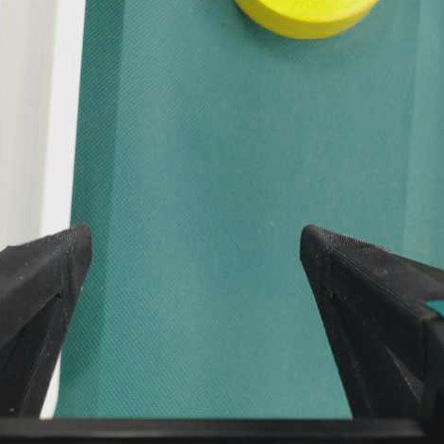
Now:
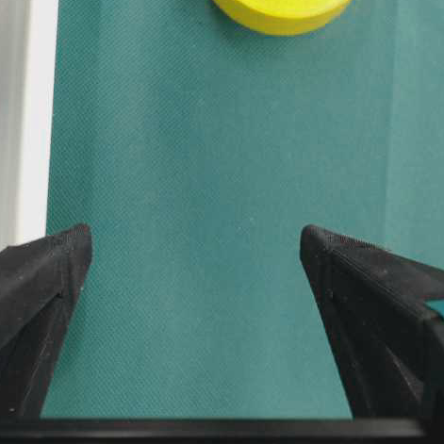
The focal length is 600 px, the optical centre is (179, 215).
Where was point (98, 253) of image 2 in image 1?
[118, 253]
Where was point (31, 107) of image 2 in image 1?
[57, 108]
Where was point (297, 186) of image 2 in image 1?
[317, 189]
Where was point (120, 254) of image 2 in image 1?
[140, 255]
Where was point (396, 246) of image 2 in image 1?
[414, 251]
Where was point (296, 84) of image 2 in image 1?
[318, 87]
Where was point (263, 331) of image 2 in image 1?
[281, 333]
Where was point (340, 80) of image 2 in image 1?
[362, 84]
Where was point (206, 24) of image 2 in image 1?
[229, 26]
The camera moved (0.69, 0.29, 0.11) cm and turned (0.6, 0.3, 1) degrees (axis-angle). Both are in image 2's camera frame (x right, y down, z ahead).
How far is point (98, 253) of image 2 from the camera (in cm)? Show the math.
In image 1: (118, 253)
Lens distortion: small
Without the rotation = (118, 253) rotated by (-0.6, -0.3, -1) degrees = (116, 260)
Parallax in x = 116 − 98 = 18 px
Pixels from centre = 116 − 179 = -63 px
Depth = (focal length × move right − pixels from centre × move ahead) / parallax = (600 × 0.69 − (-63) × 0.11) / 18 = (414 − (-6.93)) / 18 = 420.93 / 18 = 23.4 cm
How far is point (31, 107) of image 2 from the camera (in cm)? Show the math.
In image 1: (57, 108)
Lens distortion: small
Without the rotation = (57, 108) rotated by (-0.6, -0.3, -1) degrees = (52, 117)
Parallax in x = 52 − 31 = 21 px
Pixels from centre = 52 − 179 = -127 px
Depth = (focal length × move right − pixels from centre × move ahead) / parallax = (600 × 0.69 − (-127) × 0.11) / 21 = (414 − (-13.97)) / 21 = 427.97 / 21 = 20.4 cm
